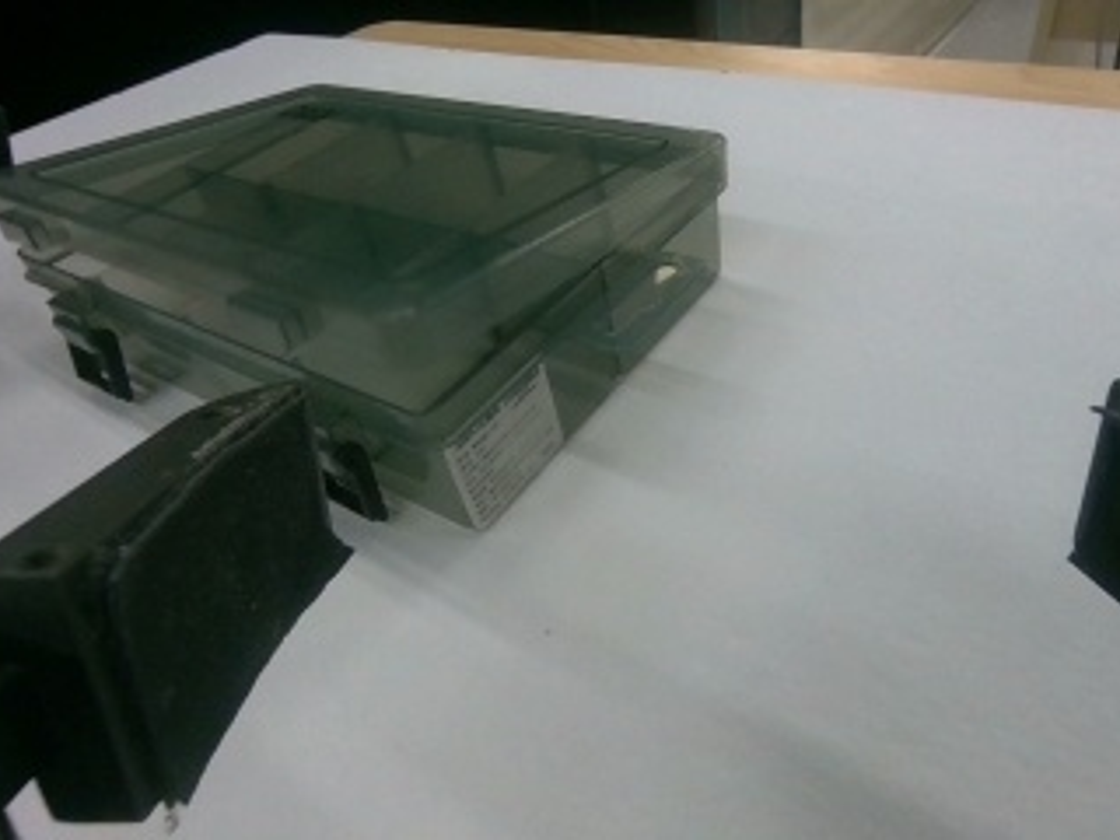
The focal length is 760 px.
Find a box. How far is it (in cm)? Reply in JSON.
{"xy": [299, 281], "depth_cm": 18.2}
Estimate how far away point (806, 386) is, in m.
0.216
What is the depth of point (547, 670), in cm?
16.1
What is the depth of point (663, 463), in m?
0.202
